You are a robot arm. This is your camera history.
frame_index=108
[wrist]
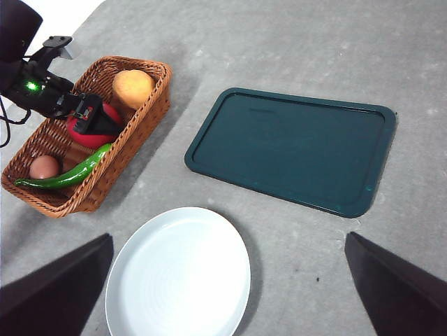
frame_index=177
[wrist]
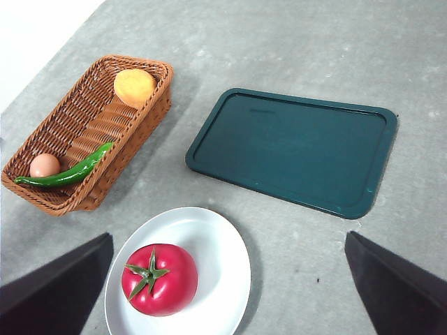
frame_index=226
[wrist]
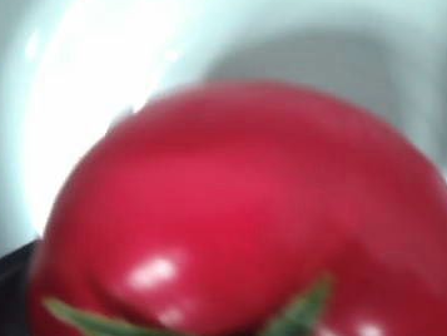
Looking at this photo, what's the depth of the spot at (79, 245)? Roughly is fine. 86 millimetres, roughly.
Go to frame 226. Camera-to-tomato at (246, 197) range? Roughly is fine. 81 millimetres from the camera.
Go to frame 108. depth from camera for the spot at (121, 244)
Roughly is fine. I'd say 444 millimetres.
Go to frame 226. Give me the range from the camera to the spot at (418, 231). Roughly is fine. 85 millimetres or so.
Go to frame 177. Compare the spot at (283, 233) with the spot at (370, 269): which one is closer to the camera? The spot at (370, 269), I think.
